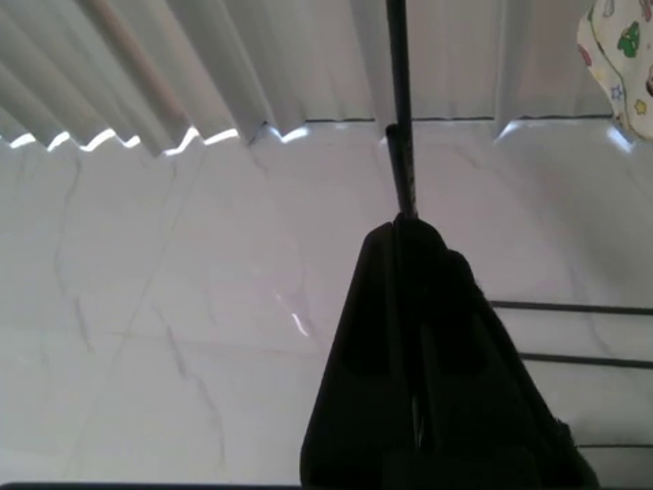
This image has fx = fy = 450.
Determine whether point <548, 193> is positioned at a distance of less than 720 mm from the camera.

No.

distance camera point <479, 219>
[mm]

1337 mm.

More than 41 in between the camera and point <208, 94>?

Yes.

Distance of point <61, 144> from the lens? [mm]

1902 mm.

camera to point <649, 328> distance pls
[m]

1.062 m.

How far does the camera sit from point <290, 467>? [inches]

42.2 in.

